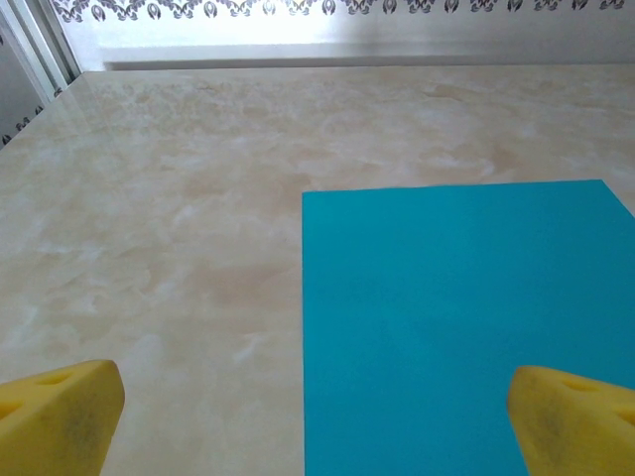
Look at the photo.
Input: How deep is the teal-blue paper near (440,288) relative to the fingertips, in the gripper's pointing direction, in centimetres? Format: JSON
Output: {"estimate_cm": 9.9}
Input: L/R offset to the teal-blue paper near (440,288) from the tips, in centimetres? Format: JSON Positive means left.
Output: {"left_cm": -6.4}
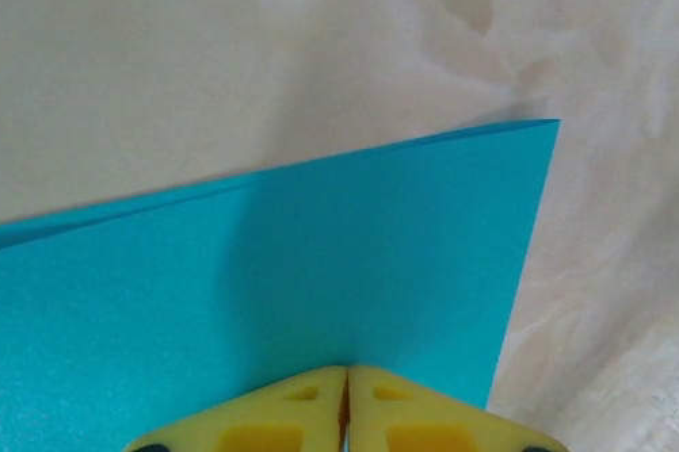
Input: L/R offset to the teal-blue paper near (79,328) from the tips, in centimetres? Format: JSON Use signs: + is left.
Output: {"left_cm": 3.0}
